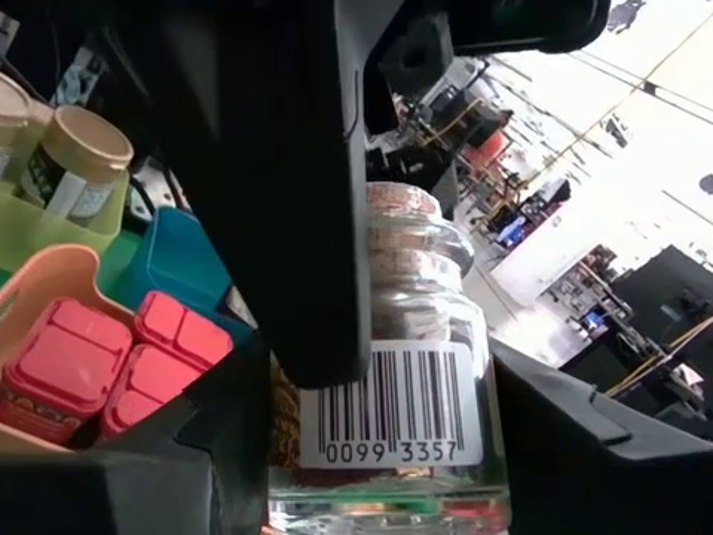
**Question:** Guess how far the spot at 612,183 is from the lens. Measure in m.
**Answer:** 4.338 meters or so.

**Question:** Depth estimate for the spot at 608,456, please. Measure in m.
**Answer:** It's roughly 0.060 meters from the lens.

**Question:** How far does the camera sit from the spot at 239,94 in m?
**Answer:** I'd say 0.069 meters.

